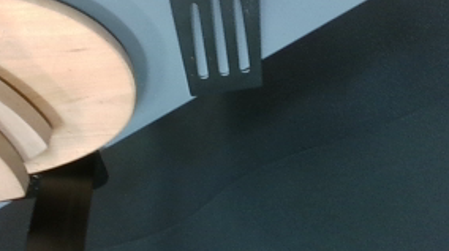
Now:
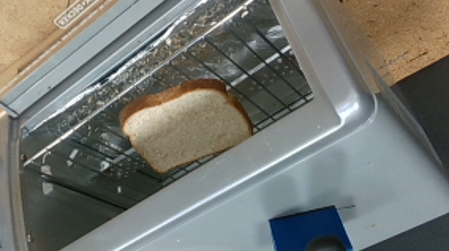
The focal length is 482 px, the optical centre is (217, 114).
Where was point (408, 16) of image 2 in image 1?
out of view
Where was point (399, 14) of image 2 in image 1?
out of view
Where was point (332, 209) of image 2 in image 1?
out of view
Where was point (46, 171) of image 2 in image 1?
out of view
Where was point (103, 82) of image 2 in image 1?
out of view
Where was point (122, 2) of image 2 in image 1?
out of view
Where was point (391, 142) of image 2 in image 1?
out of view
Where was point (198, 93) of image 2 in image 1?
out of view
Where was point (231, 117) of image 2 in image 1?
out of view
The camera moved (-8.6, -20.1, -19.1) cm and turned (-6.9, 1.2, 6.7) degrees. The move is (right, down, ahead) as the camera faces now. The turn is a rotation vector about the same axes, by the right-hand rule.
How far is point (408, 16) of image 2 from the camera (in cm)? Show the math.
In image 1: out of view, so can't triangulate
Estimated depth: about 56.7 cm
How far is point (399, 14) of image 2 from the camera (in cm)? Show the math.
In image 1: out of view, so can't triangulate
Estimated depth: about 56.3 cm
